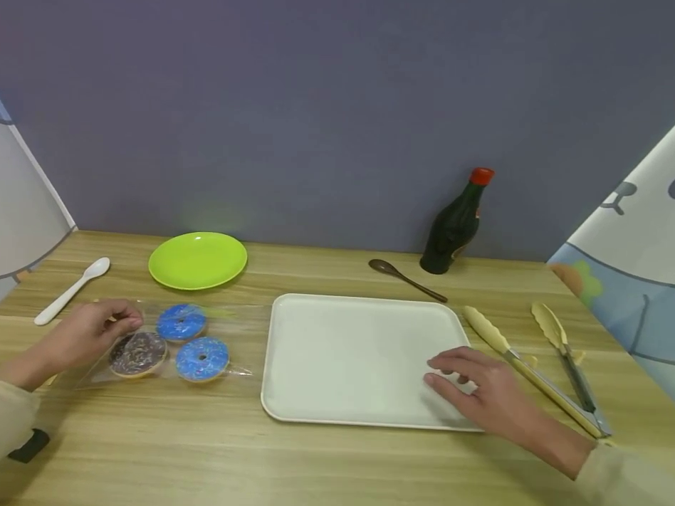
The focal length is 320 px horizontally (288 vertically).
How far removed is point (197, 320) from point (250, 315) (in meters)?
0.081

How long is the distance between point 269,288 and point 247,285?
1.51 inches

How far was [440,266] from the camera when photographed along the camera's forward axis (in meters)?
0.655

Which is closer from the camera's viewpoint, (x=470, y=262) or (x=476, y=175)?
(x=476, y=175)

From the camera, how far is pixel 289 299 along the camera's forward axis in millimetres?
524

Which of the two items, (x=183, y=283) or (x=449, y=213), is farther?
(x=449, y=213)

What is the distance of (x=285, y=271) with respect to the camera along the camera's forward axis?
0.592m

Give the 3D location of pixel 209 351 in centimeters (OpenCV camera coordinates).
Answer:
(-17.0, 14.7, 41.2)

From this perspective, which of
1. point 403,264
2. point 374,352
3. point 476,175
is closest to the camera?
point 374,352

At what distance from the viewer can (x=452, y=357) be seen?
16.06 inches

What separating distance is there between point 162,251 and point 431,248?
498 millimetres

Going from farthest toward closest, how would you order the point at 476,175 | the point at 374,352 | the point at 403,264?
the point at 403,264
the point at 476,175
the point at 374,352

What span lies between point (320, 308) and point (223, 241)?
224 millimetres

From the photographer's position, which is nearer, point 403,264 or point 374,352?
point 374,352

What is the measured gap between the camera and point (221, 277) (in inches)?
21.21

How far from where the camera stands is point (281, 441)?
0.365 m

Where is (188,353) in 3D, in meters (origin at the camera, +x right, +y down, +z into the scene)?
(-0.197, 0.147, 0.404)

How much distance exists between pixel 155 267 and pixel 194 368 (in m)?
0.236

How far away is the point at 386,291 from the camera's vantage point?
58.7cm

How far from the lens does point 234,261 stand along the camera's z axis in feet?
1.838

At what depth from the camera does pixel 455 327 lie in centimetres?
53.1

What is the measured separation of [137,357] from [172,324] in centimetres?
6.2

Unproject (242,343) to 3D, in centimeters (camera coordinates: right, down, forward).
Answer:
(-14.0, 14.7, 45.8)
